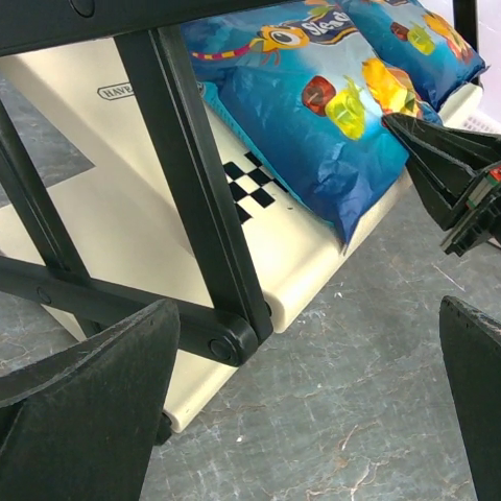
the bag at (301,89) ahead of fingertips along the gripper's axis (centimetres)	16.5
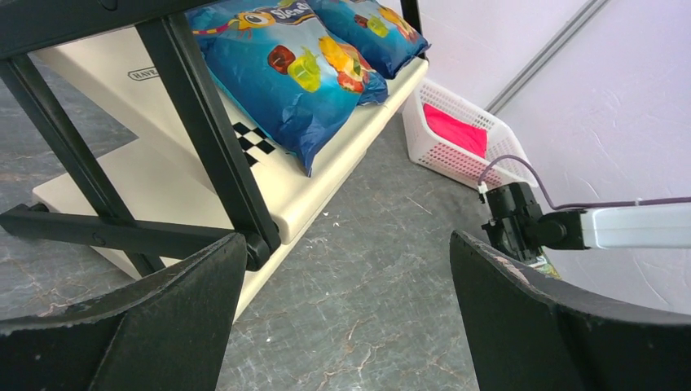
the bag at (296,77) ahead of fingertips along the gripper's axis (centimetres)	17.5
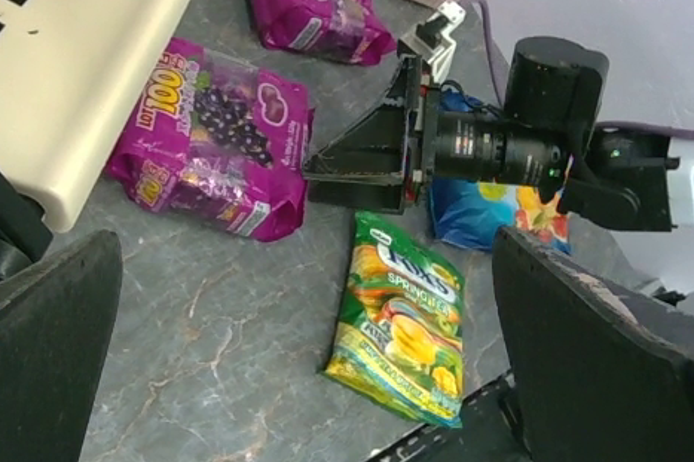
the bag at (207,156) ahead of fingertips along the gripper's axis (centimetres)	22.0
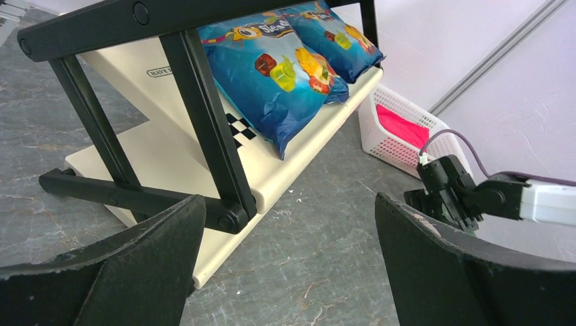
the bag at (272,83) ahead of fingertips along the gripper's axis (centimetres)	16.5
